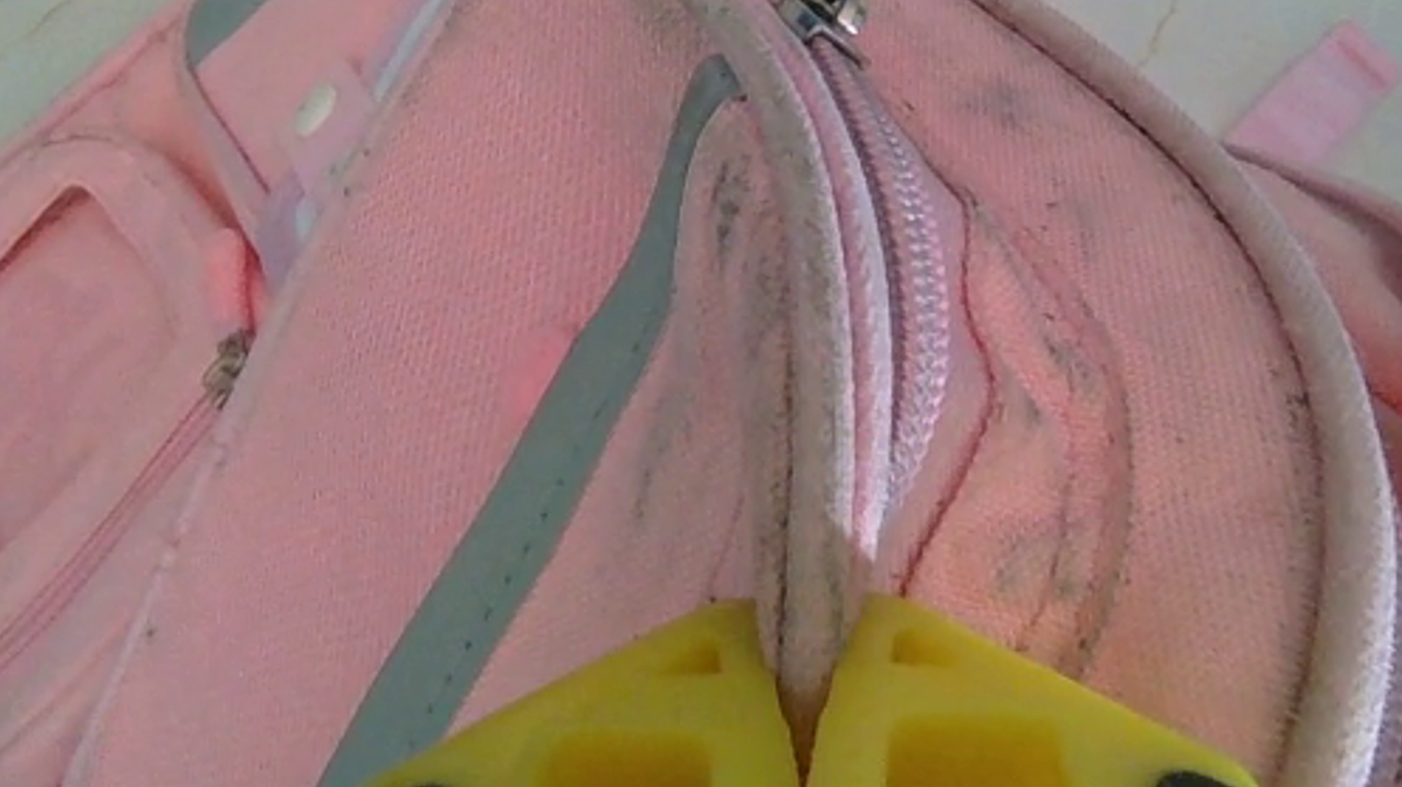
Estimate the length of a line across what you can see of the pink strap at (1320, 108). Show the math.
Physical size ≈ 2.8 cm
Edges: (1285, 74), (1347, 135)
Size in pixels = √((1347 − 1285)² + (135 − 74)²) = 87 px
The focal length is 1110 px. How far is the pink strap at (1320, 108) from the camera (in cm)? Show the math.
Distance from the camera = focal length × physical size ÷ size in pixels = 1110 × 2.8 ÷ 87 = 35.7 cm
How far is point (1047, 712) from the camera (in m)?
0.071
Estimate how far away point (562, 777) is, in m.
0.068
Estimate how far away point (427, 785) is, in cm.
6.4
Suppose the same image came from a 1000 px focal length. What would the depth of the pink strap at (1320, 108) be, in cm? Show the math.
Distance from the camera = focal length × physical size ÷ size in pixels = 1000 × 2.8 ÷ 87 = 32.2 cm
